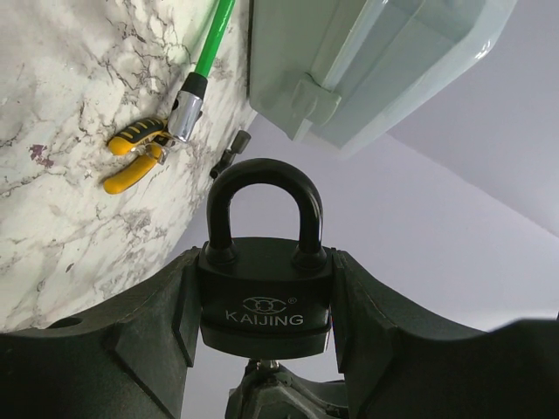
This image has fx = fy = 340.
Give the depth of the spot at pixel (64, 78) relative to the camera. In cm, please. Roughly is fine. Estimated at 17 cm.
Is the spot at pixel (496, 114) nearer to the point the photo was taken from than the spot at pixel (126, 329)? no
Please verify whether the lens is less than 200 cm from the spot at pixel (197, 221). yes
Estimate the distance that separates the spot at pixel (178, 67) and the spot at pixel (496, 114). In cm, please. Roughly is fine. About 62 cm.
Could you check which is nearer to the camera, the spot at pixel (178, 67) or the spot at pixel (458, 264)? the spot at pixel (178, 67)
